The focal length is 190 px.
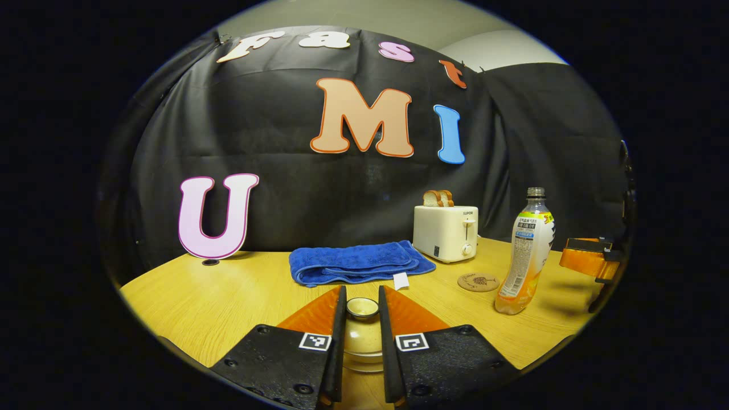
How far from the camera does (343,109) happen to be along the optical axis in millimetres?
578

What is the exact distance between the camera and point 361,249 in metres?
0.54

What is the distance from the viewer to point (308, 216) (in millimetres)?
582

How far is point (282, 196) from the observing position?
54.9cm

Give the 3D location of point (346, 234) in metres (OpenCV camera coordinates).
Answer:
(-0.064, 0.110, 0.630)

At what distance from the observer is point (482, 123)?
824 millimetres

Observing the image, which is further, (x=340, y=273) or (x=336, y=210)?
(x=336, y=210)

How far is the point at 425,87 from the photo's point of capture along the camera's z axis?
2.363ft

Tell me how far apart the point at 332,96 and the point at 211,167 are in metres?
0.54

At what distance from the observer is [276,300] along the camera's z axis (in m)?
0.26

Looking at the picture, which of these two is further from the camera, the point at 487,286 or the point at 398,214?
the point at 398,214

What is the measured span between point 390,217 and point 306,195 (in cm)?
32.3

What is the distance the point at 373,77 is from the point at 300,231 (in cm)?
80.2

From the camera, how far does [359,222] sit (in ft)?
2.12

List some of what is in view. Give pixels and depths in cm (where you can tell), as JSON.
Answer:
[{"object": "folded blue towel", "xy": [356, 262], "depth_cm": 42.9}, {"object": "teacup lid", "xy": [361, 308]}]

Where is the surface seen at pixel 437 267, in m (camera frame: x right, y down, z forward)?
(0.192, 0.181, 0.433)

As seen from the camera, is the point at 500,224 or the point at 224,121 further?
the point at 500,224

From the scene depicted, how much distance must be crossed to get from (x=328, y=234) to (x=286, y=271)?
0.747 ft
